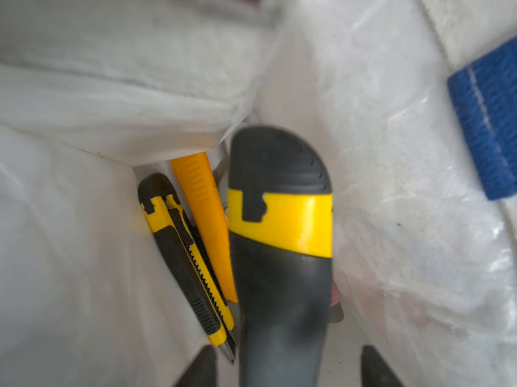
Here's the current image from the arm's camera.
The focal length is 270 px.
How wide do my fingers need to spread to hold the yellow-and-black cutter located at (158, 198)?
2.8 cm.
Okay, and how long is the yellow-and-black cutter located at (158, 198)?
15.8 cm.
